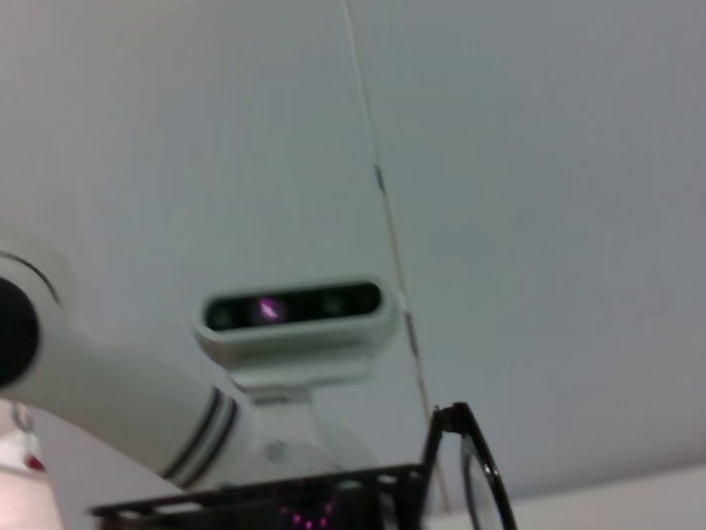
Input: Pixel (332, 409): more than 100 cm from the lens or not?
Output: no
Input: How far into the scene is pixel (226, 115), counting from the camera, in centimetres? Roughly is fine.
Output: 68 cm
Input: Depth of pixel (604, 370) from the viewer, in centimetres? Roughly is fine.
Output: 73 cm
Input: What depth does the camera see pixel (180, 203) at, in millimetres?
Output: 691 mm
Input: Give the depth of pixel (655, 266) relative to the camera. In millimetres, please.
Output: 717 mm
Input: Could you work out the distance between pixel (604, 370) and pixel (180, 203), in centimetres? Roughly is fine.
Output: 44 cm
